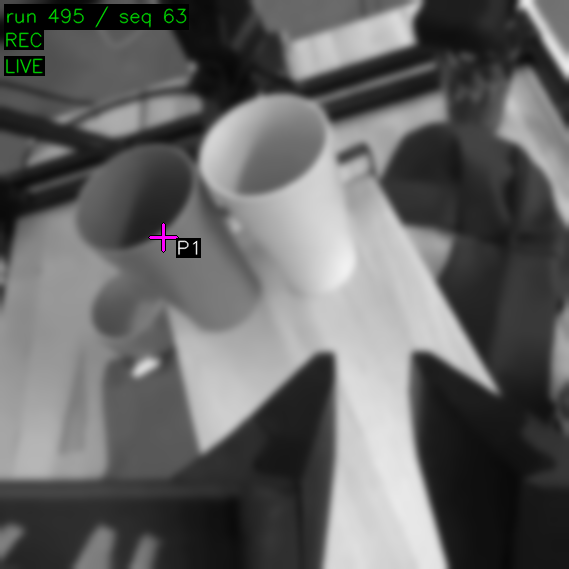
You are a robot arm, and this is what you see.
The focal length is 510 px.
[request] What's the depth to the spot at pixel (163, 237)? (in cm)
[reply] 27.5 centimeters
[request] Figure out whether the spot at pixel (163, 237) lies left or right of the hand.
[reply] left
